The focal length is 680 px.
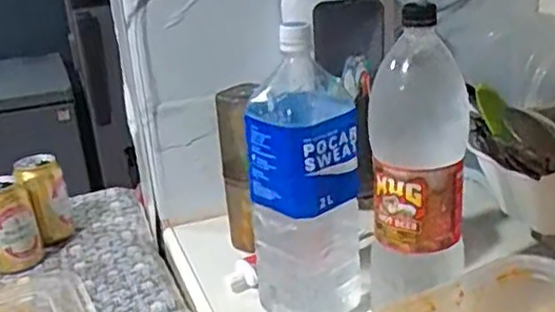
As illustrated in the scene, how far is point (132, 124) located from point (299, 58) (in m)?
0.465

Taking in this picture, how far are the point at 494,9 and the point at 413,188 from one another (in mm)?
556

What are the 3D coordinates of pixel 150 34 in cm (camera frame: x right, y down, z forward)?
(-16.7, -16.1, 91.4)

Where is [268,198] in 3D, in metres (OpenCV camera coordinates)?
(-0.009, 0.042, 0.677)

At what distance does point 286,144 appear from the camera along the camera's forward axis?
0.626 metres

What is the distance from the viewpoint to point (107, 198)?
109.3 centimetres

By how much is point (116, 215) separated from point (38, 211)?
0.118 metres

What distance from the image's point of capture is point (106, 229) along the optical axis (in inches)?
38.23

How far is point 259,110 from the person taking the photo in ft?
2.191

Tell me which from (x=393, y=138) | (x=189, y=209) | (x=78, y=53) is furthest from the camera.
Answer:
(x=78, y=53)

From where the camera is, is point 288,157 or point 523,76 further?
point 523,76

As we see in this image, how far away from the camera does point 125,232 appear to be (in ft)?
3.168

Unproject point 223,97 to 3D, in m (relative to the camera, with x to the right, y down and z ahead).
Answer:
(-0.065, -0.071, 0.826)

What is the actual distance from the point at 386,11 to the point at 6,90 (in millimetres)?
1521

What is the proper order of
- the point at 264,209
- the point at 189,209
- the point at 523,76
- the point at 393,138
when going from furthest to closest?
1. the point at 189,209
2. the point at 523,76
3. the point at 264,209
4. the point at 393,138

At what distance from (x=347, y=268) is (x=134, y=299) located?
0.251m

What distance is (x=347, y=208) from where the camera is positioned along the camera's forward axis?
0.681 meters

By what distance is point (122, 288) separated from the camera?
811 millimetres

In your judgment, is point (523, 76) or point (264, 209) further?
point (523, 76)

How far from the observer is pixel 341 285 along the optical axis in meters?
0.712

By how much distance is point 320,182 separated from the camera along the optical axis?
652 mm

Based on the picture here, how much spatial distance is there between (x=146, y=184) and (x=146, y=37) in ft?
0.800

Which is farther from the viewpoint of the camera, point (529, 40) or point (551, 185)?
point (529, 40)
